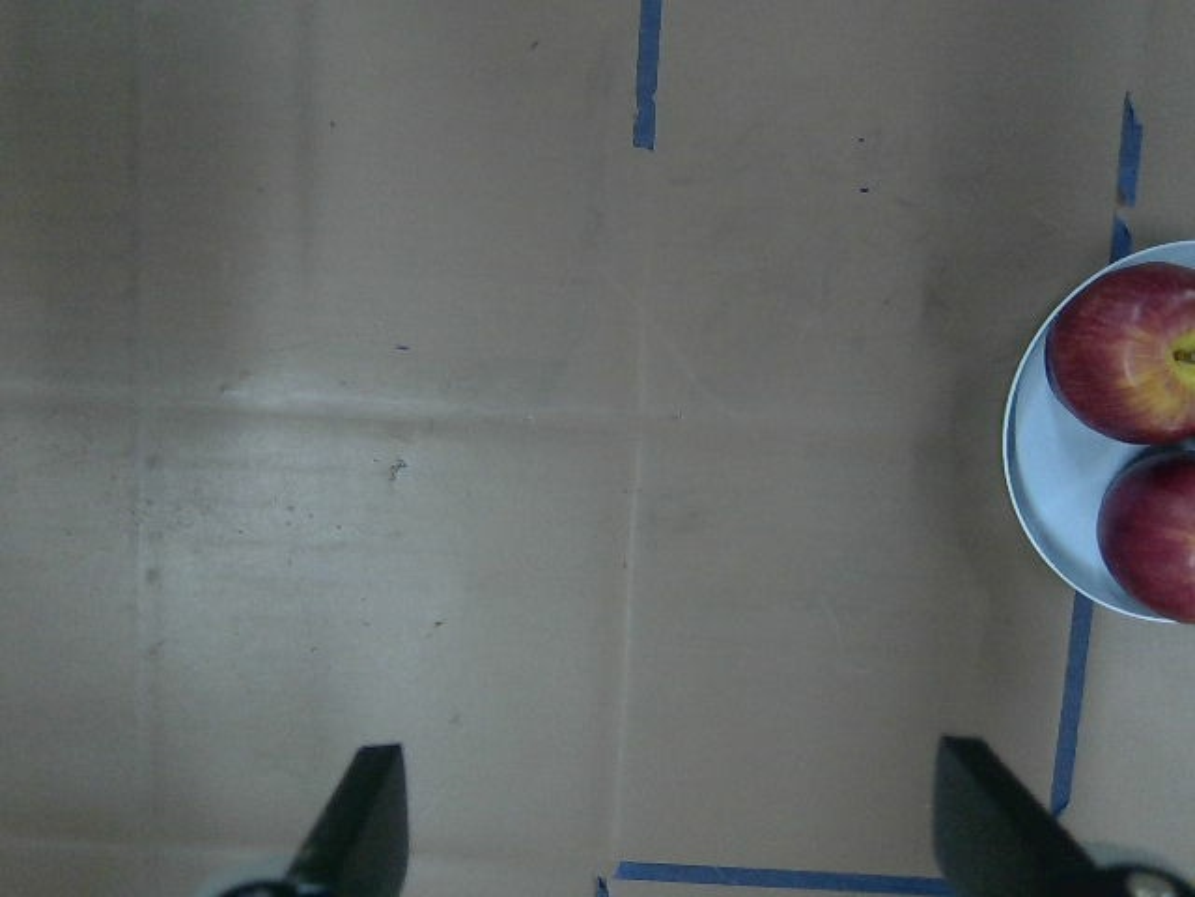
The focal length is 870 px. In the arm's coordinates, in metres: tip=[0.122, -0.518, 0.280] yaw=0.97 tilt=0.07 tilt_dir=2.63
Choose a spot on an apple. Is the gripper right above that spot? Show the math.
Apple: pixel (1123, 337)
Going straight down, the gripper lands at: (634, 547)
Error right in the image ~ 0.201 m
Error up in the image ~ 0.093 m
Image right, in the arm's axes = (cos(yaw), sin(yaw)) = (cos(0.97), sin(0.97)) = (0.565, 0.825)
Image up, in the arm's axes = (-sin(yaw), cos(yaw)) = (-0.825, 0.565)
Move = error right * image right + error up * image up = 0.201 * (0.565, 0.825) + 0.093 * (-0.825, 0.565) = (0.037, 0.218) m
New position = tip + move = (0.122, -0.518) + (0.037, 0.218) = (0.159, -0.300) m
Distance to move = sqrt(0.037**2 + 0.218**2) = 0.221 m
Lined up (within 0.02 m)? 0.221 >= 0.02, so no
